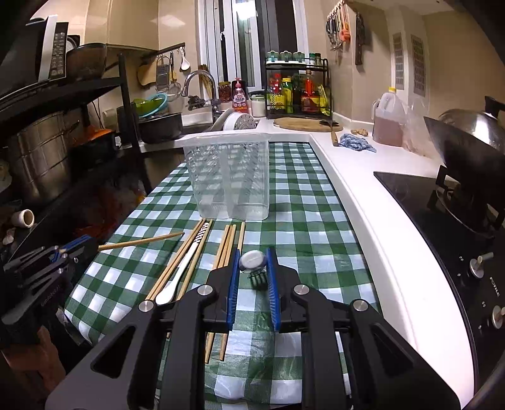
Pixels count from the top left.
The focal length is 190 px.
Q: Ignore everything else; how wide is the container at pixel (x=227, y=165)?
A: 5.6 inches
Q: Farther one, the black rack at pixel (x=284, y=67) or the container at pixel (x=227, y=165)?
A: The black rack
